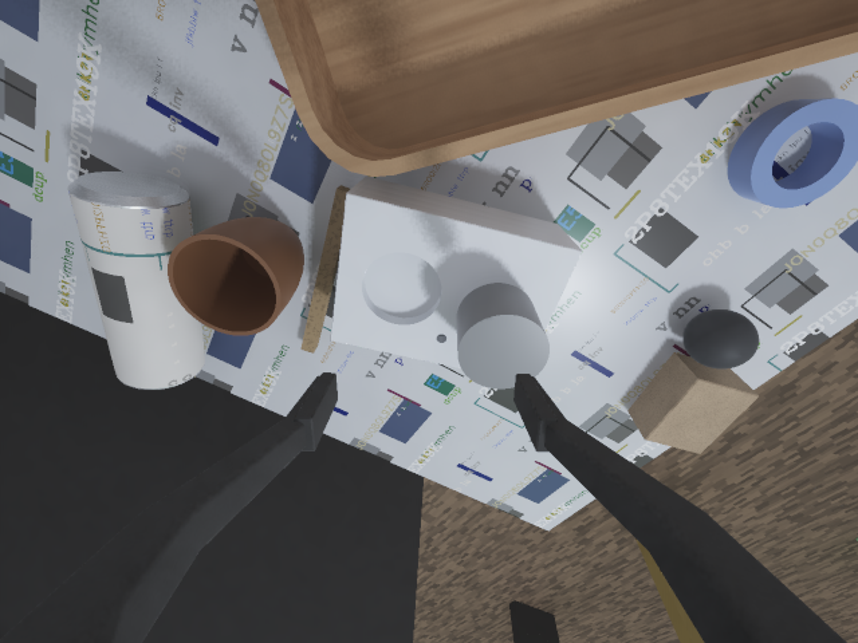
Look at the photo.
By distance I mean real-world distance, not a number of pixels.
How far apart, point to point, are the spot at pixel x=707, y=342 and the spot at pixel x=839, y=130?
around 123 mm
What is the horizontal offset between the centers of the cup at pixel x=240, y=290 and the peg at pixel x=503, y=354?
around 146 mm
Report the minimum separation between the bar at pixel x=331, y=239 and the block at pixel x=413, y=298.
around 5 mm
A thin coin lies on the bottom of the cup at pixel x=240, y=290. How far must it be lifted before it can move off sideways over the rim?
around 57 mm
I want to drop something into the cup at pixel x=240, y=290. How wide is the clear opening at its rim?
around 53 mm
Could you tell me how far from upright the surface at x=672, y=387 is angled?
around 0 deg
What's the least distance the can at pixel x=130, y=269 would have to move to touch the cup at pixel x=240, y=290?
around 14 mm
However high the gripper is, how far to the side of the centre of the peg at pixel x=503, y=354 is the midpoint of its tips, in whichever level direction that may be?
around 37 mm
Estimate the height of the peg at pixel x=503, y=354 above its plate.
around 35 mm
